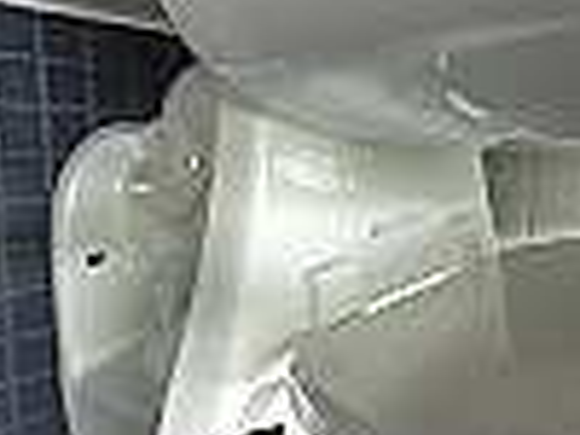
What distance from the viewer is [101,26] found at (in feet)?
2.22

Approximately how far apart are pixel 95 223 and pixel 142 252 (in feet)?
0.21

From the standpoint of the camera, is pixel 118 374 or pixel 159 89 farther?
pixel 159 89

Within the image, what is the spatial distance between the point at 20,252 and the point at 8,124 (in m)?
0.14

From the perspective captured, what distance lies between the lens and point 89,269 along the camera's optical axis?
2.087 ft

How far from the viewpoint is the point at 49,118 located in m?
0.64

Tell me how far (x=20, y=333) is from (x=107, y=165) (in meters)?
0.22

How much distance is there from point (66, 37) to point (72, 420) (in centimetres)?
45.3

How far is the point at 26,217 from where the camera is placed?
24.62 inches

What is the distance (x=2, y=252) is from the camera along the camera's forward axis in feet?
2.01

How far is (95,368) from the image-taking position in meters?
0.63

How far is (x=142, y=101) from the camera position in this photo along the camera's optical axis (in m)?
0.71

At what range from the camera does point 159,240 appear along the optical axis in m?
0.67

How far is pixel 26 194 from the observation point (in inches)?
24.69

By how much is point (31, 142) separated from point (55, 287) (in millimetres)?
168

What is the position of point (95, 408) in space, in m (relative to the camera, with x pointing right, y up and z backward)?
(-0.216, -0.216, -0.598)

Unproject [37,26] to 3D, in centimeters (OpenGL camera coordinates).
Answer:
(-28.2, 21.6, -63.4)

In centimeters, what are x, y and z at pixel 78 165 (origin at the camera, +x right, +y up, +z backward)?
(-24.2, 5.9, -63.5)

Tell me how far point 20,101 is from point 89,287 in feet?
0.73
